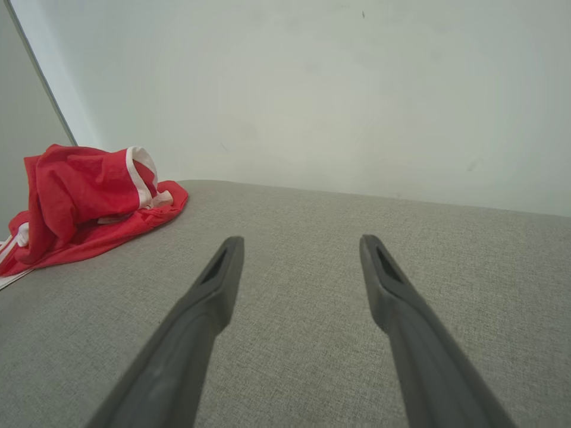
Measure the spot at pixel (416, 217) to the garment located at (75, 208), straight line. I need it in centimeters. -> 41.6 cm
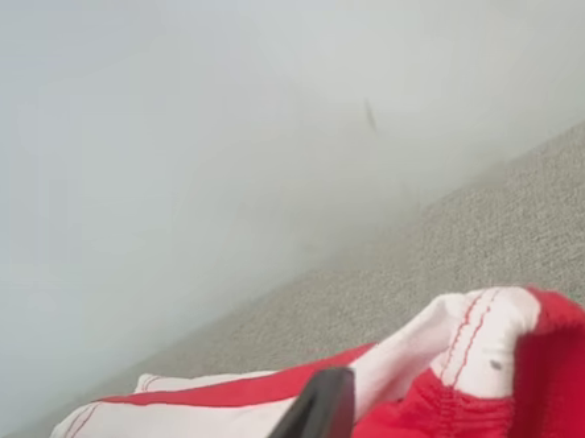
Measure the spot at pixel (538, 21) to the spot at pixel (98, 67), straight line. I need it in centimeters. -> 27.0 cm
